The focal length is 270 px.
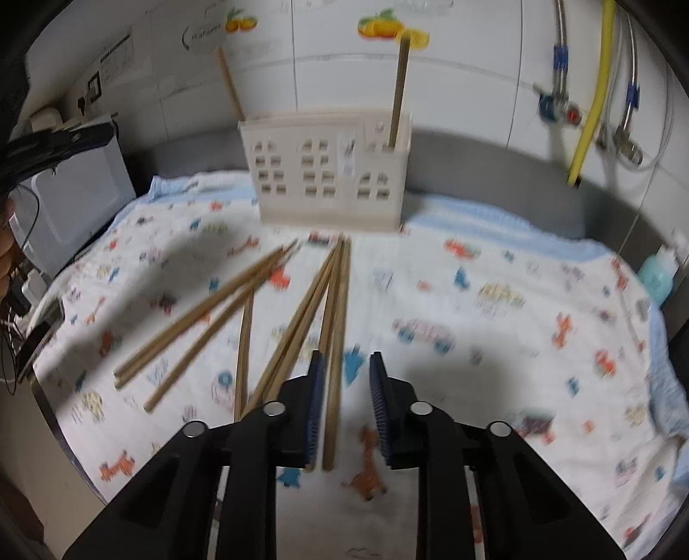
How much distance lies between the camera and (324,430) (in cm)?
16.6

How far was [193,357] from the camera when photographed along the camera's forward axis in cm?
20.5

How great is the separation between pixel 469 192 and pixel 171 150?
0.581m

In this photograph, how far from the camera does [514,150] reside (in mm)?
294

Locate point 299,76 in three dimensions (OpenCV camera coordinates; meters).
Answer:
(-0.069, -0.334, 0.302)

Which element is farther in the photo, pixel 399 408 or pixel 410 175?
pixel 410 175

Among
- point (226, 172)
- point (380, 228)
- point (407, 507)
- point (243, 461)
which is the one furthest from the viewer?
point (226, 172)

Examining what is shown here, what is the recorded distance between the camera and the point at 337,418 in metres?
0.172

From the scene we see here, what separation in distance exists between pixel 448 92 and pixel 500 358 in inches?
13.66

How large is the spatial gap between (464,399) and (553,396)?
0.303ft

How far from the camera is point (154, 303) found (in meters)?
0.249

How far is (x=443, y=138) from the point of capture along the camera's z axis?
30.7 cm

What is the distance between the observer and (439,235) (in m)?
0.318

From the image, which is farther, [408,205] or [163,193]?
[163,193]

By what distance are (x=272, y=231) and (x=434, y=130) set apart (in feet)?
0.902

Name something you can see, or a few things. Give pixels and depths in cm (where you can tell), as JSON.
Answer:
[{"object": "sticker", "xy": [115, 60]}, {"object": "curved writing", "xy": [202, 32]}, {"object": "wall", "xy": [336, 86], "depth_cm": 30.8}]

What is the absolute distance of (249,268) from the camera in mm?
277

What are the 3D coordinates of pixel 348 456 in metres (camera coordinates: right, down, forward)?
(0.003, 0.110, 0.154)
